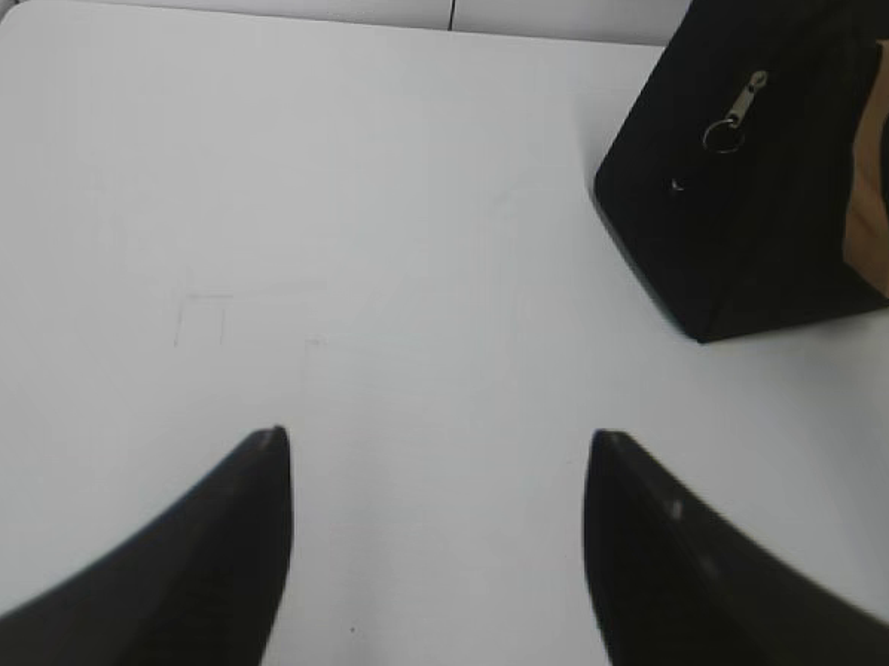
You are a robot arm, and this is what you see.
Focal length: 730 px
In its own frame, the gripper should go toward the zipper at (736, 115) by 16.0 cm to the right and 2.2 cm up.
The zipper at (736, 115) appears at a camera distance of 39.1 cm.
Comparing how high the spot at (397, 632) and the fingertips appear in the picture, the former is lower.
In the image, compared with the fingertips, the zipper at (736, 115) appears higher.
